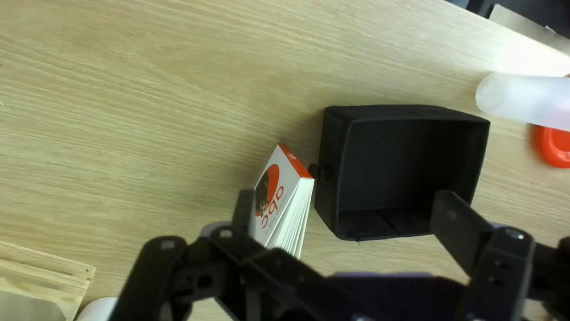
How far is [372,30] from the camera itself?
35.9 centimetres

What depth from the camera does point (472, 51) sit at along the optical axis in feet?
1.293

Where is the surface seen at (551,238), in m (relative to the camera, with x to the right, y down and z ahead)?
(0.440, 0.126, 0.542)

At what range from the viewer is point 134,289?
3.44 inches

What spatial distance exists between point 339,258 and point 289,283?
0.395m

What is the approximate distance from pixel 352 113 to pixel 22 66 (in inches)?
12.36

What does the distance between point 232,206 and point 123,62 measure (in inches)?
7.56

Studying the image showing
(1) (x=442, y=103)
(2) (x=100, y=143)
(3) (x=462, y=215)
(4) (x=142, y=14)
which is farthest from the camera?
(1) (x=442, y=103)

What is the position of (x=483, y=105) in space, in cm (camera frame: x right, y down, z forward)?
(25.0, -7.1, 41.3)

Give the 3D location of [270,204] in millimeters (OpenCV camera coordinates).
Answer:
(-15, 42, 325)

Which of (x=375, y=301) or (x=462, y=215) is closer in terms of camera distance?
(x=375, y=301)

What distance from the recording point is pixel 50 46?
0.980ft

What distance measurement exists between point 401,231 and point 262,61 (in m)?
0.249

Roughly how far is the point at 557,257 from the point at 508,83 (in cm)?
33.9

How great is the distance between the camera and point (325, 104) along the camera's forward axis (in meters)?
0.375

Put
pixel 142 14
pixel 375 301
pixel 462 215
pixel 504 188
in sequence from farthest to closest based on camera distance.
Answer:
pixel 504 188
pixel 142 14
pixel 462 215
pixel 375 301

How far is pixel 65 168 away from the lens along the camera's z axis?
335 millimetres

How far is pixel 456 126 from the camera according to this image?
1.277ft

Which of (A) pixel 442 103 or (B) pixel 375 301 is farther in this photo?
(A) pixel 442 103

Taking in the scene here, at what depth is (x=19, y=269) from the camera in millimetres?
329

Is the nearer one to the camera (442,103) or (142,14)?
(142,14)

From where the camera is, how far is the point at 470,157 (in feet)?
1.229

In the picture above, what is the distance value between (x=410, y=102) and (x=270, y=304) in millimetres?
359
